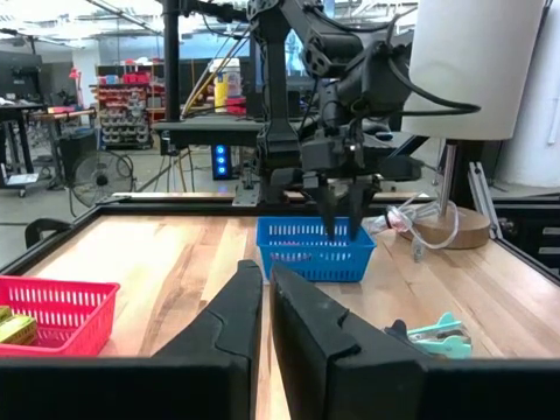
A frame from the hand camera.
(1) How deep is the red basket at 64,306 relative to the fingertips, in the gripper's pointing direction (mm)? Just the number.
Solution: 253
(2) What translation, sideways and vertical only, points the jaws at the red basket at 64,306 (mm)?
Solution: 192 left and 180 down
